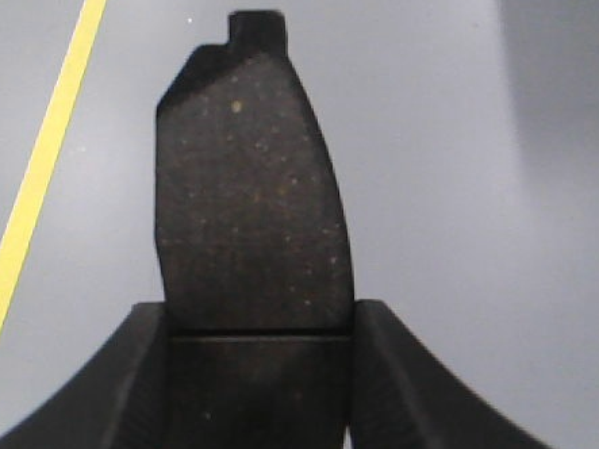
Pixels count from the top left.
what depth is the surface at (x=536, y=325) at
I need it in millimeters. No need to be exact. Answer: 1217 mm
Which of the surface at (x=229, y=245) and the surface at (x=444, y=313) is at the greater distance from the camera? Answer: the surface at (x=444, y=313)
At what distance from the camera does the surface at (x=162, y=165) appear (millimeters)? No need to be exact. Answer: 118 mm
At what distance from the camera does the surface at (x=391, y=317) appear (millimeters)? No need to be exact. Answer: 112 mm
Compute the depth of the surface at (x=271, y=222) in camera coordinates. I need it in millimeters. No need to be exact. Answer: 121 mm
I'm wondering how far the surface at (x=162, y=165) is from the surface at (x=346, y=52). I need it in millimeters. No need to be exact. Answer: 1514 mm
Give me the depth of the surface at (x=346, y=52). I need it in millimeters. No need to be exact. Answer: 1571 mm
